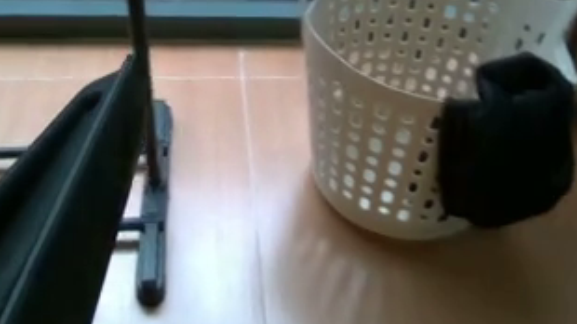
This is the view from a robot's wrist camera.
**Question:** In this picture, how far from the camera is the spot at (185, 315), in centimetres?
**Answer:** It's roughly 87.4 centimetres from the lens.

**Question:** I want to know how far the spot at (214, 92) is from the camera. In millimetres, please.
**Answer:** Somewhere near 1212 millimetres.

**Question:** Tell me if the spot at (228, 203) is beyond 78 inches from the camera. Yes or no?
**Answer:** No

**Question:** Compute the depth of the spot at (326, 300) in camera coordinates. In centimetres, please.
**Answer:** Roughly 91.0 centimetres.

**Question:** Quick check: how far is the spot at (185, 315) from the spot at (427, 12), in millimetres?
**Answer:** 649 millimetres or so.

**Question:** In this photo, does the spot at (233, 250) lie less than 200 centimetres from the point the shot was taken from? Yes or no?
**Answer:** Yes

